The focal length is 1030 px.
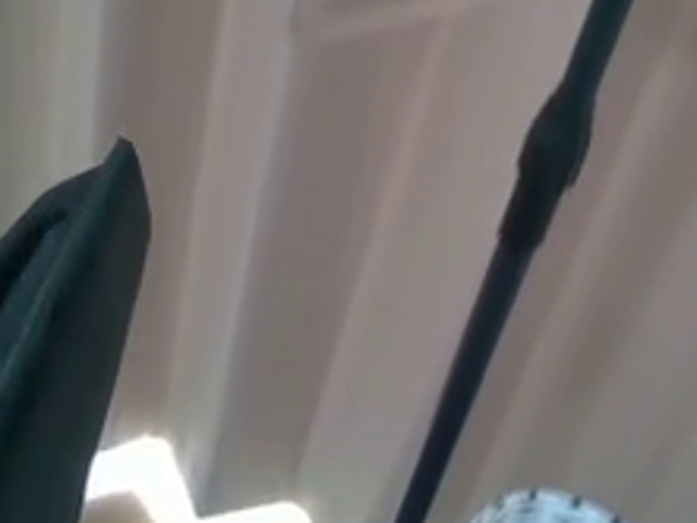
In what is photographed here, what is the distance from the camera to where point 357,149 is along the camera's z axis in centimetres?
96.5

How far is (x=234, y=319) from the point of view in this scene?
44.60 inches

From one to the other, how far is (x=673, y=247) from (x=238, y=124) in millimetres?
430

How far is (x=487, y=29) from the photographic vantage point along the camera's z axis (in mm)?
863

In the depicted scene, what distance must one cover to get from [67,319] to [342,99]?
791mm

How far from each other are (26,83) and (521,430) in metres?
0.619

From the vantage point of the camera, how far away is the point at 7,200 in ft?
3.691

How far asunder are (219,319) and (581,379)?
397 millimetres

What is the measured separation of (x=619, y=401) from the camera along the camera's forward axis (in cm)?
104.8

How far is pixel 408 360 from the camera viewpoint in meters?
1.089

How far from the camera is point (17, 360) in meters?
0.150

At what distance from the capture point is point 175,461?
48.23 inches

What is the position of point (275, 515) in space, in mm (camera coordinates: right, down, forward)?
(-78, 289, 1191)

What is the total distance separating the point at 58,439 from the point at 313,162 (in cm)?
83.9

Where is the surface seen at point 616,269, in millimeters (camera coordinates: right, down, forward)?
(262, 8, 978)

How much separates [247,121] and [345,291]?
0.664 ft

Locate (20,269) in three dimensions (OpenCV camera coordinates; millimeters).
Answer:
(-52, 1, 171)

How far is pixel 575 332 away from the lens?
102.1cm
